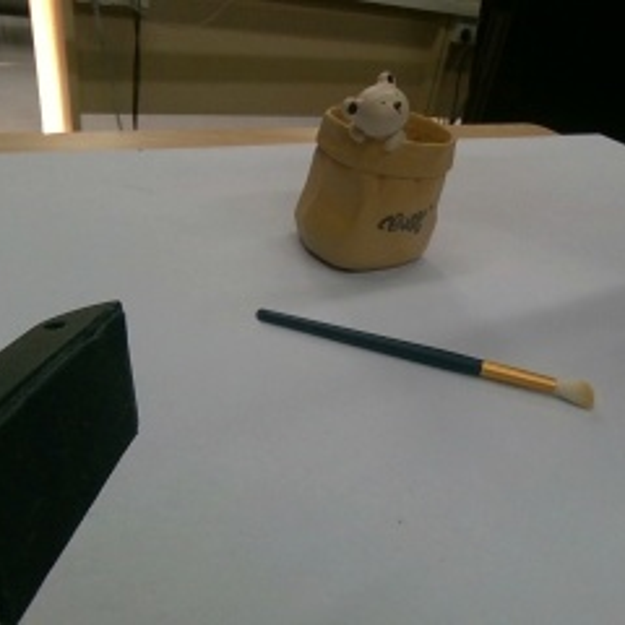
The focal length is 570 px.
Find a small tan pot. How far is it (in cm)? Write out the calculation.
Pixel: (368, 207)
Edges: (311, 174), (437, 206)
Apparent span = √((437 − 311)² + (206 − 174)²) = 130 px
Actual span ≈ 7.4 cm
Distance = focal length × actual span / apparent span = 570 × 7.4 / 130 = 32.4 cm
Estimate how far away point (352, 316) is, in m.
0.291
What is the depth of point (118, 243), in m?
0.308
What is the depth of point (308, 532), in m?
0.182
